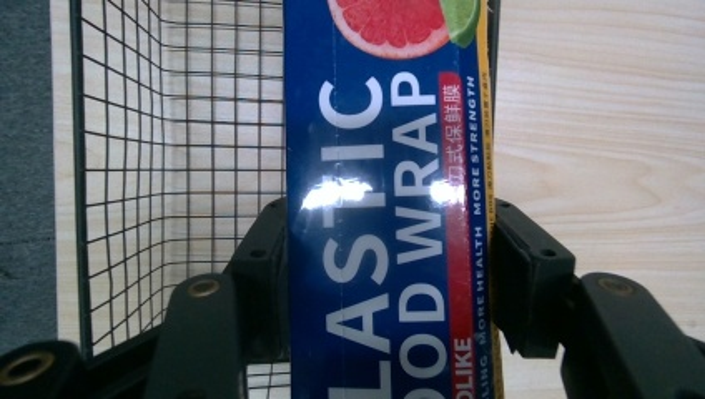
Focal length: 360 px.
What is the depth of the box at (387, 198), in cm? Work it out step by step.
Actual size ~ 4.2 cm
Edges: (288, 201), (491, 196)
Size in pixels = sqrt((491 - 288)**2 + (201 - 196)**2) = 203 px
Distance = focal length * actual size / size in pixels = 360 * 4.2 / 203 = 7.4 cm
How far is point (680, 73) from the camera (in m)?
0.23
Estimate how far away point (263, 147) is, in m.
0.20
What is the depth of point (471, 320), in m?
0.07
